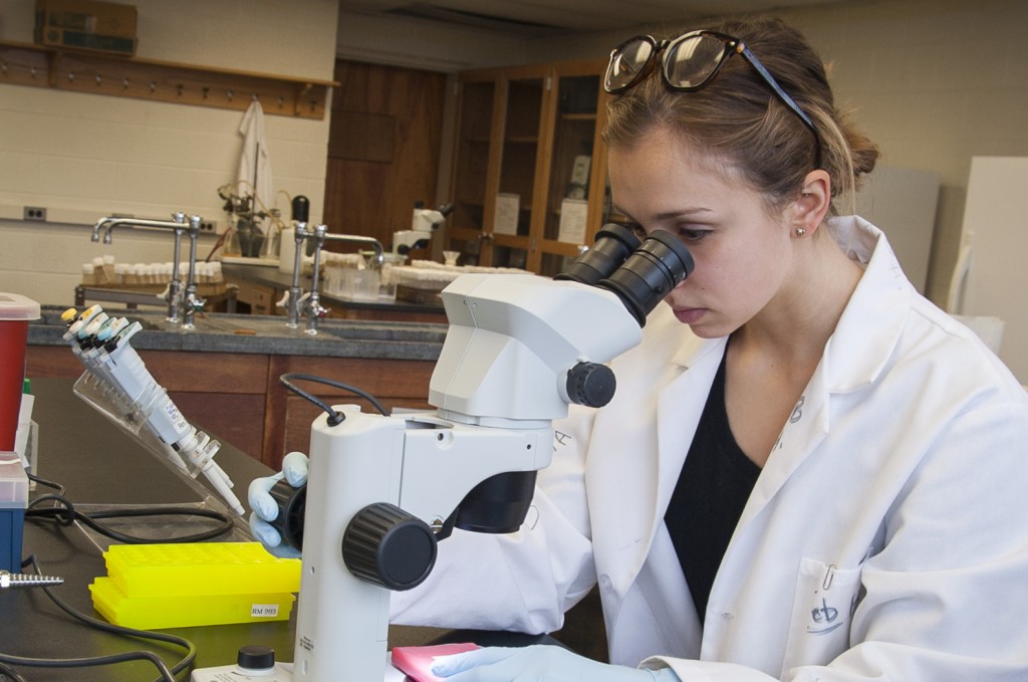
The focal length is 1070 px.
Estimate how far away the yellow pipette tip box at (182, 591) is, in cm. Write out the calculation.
Edges: (89, 588), (299, 583)
Physical span ≈ 22.0 cm
Apparent span = sqrt((299 - 89)^2 + (588 - 583)^2) = 210 px
Distance from the camera = focal length * physical span / apparent span = 1070 * 22.0 / 210 = 112.1 cm
